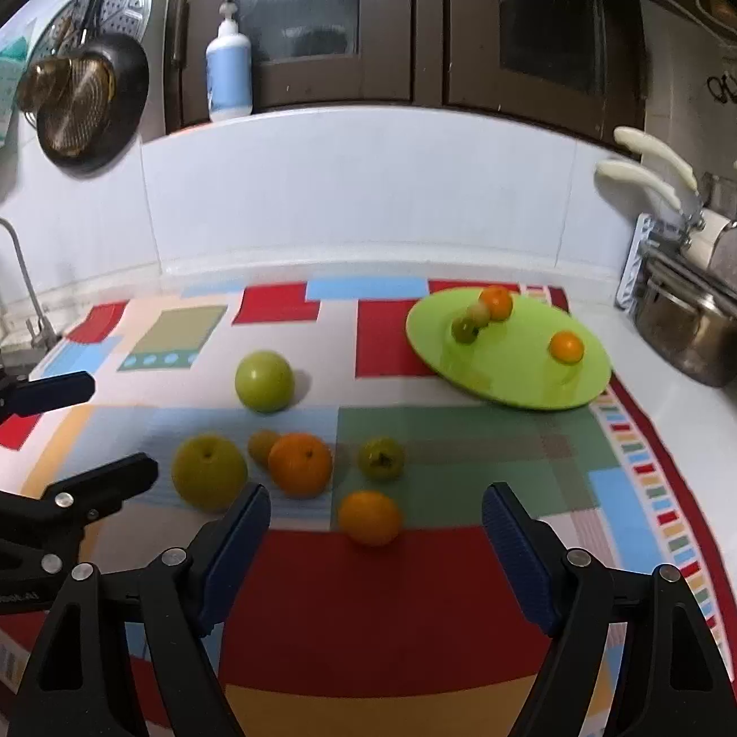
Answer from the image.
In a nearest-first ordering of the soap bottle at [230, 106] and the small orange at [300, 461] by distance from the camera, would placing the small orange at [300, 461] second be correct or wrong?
wrong

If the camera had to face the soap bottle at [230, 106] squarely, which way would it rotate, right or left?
left

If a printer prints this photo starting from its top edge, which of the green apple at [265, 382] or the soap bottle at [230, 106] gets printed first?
the soap bottle

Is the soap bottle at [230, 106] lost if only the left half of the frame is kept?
no

